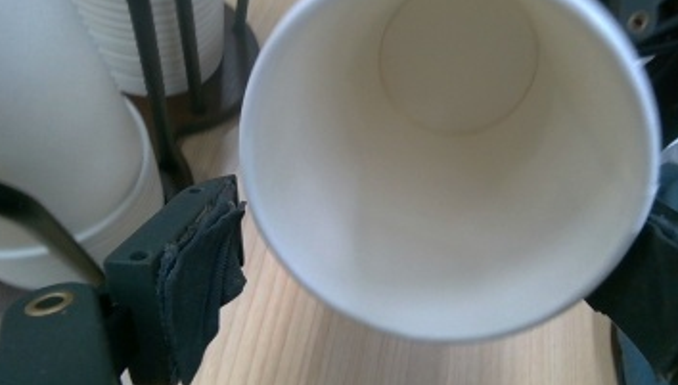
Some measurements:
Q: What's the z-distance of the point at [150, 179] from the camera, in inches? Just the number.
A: 6.6
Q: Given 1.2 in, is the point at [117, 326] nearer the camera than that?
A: No
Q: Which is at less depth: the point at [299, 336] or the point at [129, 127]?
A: point at [129, 127]
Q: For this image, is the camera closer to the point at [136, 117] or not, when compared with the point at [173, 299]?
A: No
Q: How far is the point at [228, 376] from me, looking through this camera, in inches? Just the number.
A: 7.5
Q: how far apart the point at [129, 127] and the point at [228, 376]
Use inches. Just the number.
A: 4.6
